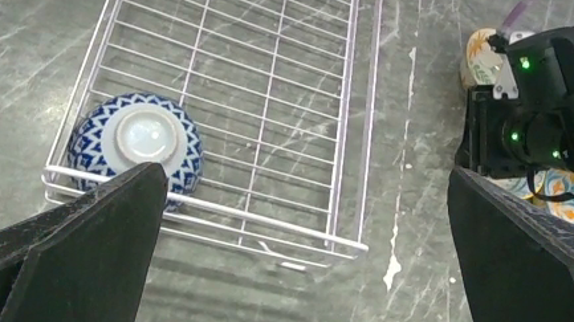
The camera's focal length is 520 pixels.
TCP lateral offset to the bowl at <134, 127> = Left 15 cm.
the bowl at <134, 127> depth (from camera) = 42 cm.
